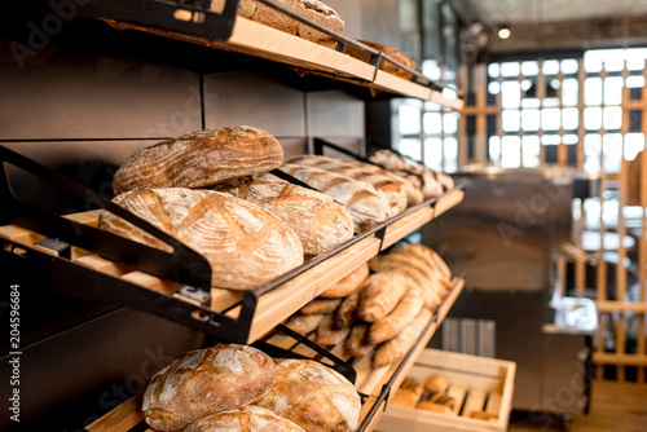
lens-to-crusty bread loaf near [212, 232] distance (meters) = 1.161
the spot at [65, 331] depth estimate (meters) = 1.382
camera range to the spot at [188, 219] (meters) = 1.172
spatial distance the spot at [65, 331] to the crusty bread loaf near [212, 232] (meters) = 0.394
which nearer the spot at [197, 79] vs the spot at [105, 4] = spot at [105, 4]
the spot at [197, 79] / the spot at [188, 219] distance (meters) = 0.604
